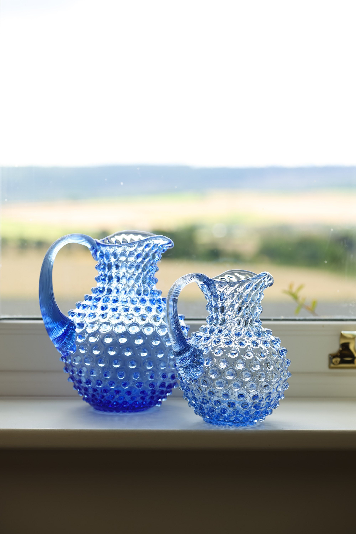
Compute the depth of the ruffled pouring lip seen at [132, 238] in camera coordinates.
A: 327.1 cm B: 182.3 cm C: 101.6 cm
C

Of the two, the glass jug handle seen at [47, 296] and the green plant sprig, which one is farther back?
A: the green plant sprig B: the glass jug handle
A

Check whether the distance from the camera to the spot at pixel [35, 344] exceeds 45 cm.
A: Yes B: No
A

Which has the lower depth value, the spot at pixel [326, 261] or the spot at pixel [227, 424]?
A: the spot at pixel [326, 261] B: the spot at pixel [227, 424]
B

